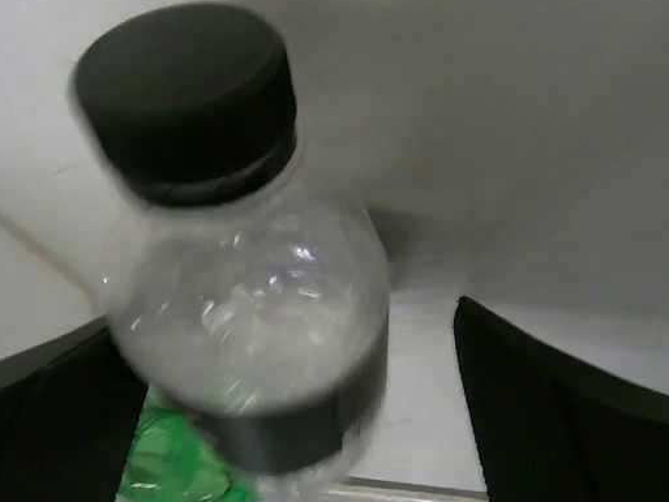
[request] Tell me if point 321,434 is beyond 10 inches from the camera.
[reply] no
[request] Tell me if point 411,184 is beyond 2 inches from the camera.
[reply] yes
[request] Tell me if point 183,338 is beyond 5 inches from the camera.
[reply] no
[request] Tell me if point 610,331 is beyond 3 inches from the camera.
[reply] yes
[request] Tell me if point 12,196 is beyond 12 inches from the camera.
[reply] no
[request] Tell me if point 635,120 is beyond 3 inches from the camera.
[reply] yes
